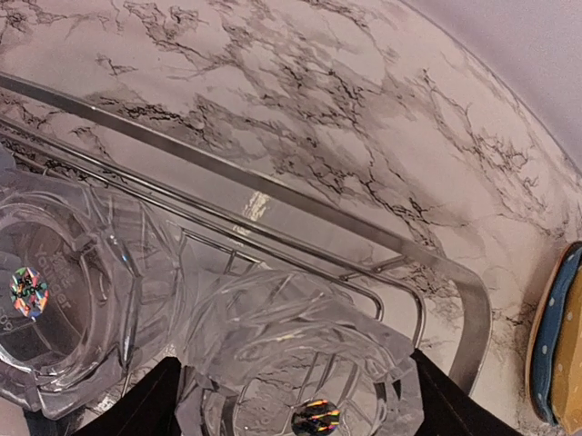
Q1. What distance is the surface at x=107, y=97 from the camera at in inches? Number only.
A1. 7

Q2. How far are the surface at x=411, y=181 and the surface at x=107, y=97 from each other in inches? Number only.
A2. 9

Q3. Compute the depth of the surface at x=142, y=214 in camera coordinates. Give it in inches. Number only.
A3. 7

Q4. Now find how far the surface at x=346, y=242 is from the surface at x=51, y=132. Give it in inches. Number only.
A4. 8

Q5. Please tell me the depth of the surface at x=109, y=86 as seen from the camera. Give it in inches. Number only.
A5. 7

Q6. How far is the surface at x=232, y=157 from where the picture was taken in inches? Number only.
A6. 7

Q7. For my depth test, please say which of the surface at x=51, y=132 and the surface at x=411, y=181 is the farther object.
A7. surface at x=411, y=181

